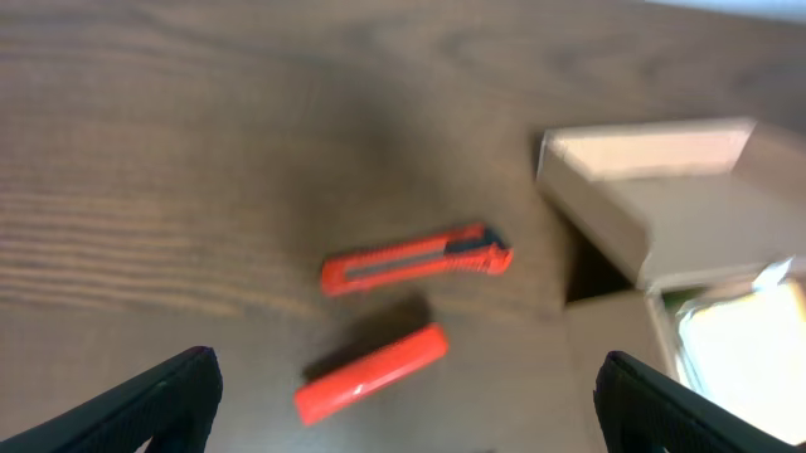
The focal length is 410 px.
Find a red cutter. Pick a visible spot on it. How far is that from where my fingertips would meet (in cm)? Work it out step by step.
Where the fingertips would meet: at (402, 372), depth ≈ 9.5 cm
Red cutter: at (469, 249), depth ≈ 31.6 cm
Forward = object depth - fingertip depth = 31.6 - 9.5 = 22.1 cm
Right of the fingertips ≈ 4.9 cm
Down from the fingertips ≈ -1.7 cm
Total distance = sqrt(forward^2 + right^2 + down^2) = sqrt(22.1^2 + 4.9^2 + (-1.7)^2) = 22.7 cm
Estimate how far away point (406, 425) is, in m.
0.286
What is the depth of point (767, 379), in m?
0.230
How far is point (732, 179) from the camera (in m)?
0.355
